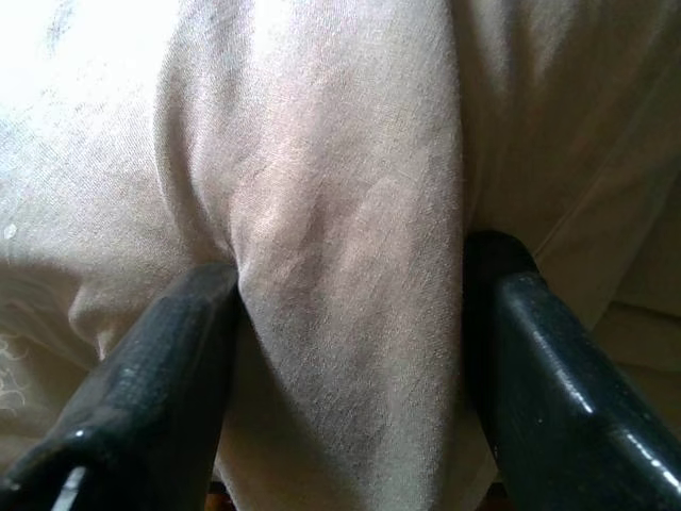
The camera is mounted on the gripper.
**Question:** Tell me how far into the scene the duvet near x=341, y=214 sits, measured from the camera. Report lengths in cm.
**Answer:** About 7.8 centimetres from the camera.

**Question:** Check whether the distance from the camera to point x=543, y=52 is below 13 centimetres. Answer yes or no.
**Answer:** Yes.

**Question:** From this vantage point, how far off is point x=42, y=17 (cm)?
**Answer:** Depth: 10.6 centimetres.

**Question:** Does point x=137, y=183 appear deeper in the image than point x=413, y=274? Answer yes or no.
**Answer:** Yes.

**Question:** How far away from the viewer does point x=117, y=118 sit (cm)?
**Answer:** Depth: 9.7 centimetres.

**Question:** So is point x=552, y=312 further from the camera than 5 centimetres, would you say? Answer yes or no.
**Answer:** Yes.

